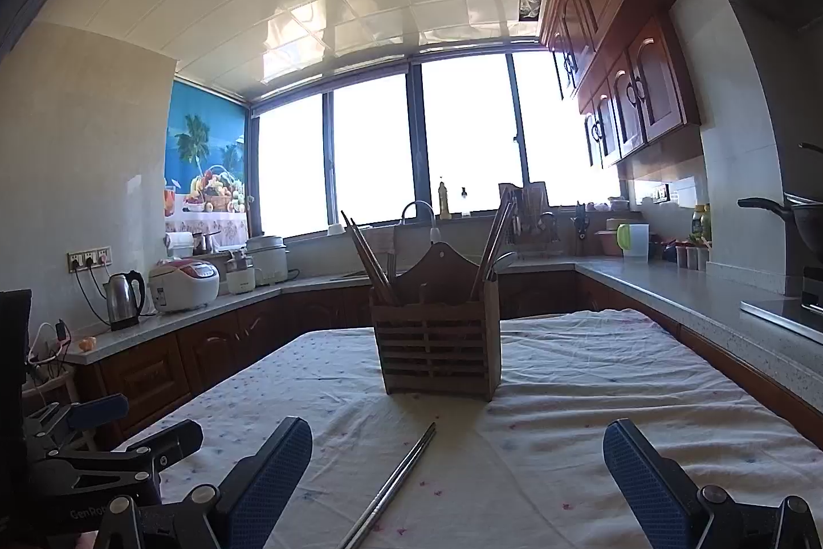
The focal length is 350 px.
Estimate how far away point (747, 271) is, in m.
0.644
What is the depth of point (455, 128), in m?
2.059
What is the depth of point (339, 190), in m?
2.244
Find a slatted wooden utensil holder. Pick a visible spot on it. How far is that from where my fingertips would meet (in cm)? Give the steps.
Where the fingertips would meet: at (457, 414), depth ≈ 12.9 cm
Slatted wooden utensil holder: at (436, 341), depth ≈ 40.6 cm
Forward = object depth - fingertip depth = 40.6 - 12.9 = 27.7 cm
Right of the fingertips ≈ -2.2 cm
Down from the fingertips ≈ -0.9 cm
Straight-line distance = √(forward² + right² + down²) = √(27.7² + (-2.2)² + (-0.9)²) = 27.8 cm
